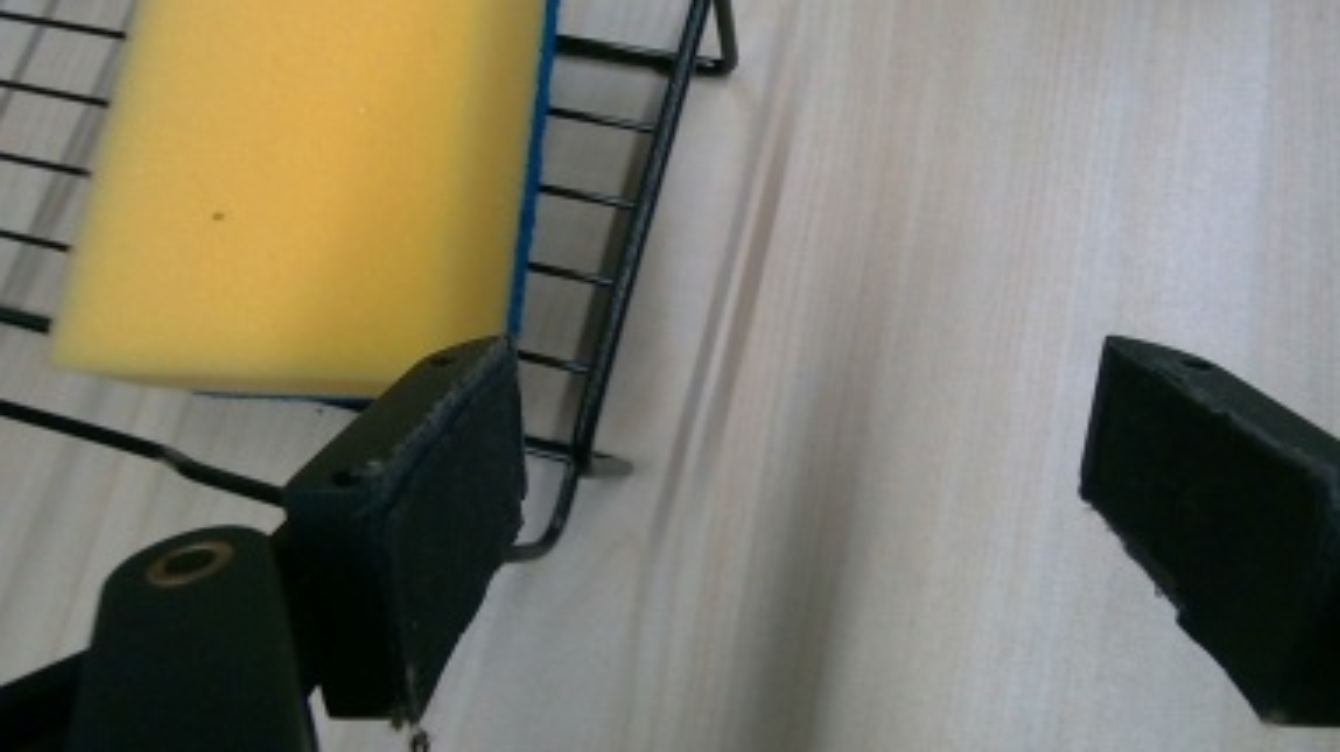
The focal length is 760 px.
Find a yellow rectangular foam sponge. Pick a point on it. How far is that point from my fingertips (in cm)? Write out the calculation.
Where the fingertips would meet: at (803, 383), depth ~ 11.4 cm
Yellow rectangular foam sponge: at (299, 243), depth ~ 12.5 cm
Forward = object depth - fingertip depth = 12.5 - 11.4 = 1.1 cm
Right of the fingertips ~ -8.2 cm
Down from the fingertips ~ -2.2 cm
Straight-line distance = sqrt(forward**2 + right**2 + down**2) = sqrt(1.1**2 + (-8.2)**2 + (-2.2)**2) = 8.6 cm
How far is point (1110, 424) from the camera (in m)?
0.091
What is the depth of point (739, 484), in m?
0.176
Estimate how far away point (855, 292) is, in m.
0.183
